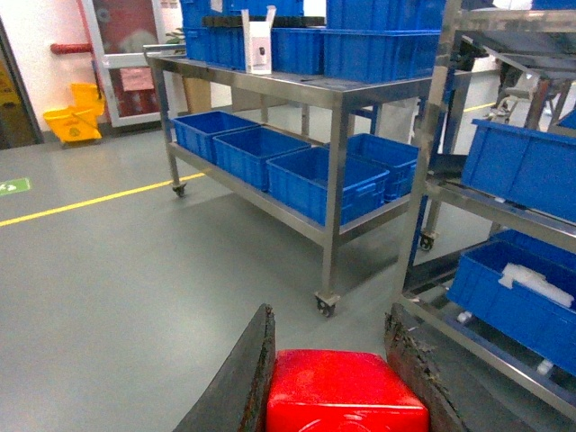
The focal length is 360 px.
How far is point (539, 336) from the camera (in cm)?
101.3
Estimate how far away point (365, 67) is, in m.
1.313
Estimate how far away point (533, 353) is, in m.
1.140
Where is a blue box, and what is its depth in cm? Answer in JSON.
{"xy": [520, 166], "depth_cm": 88.3}
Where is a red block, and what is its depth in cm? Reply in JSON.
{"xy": [325, 391], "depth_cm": 7.7}
